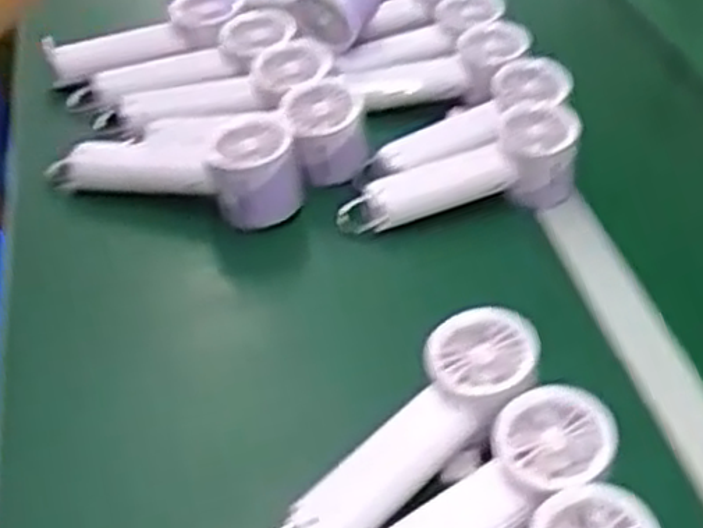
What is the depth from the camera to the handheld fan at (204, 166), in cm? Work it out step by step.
Edges: (50, 182), (293, 141)
True size across the view ≈ 19.3 cm
Size in pixels = √((293 − 50)² + (182 − 141)²) = 246 px
Focal length ≈ 950 px
Depth = focal length × true size ÷ size in pixels = 950 × 19.3 ÷ 246 = 74.5 cm
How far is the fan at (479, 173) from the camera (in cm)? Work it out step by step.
Edges: (342, 207), (574, 171)
True size across the view ≈ 19.0 cm
Size in pixels = √((574 − 342)² + (207 − 171)²) = 235 px
Depth = focal length × true size ÷ size in pixels = 950 × 19.0 ÷ 235 = 76.8 cm
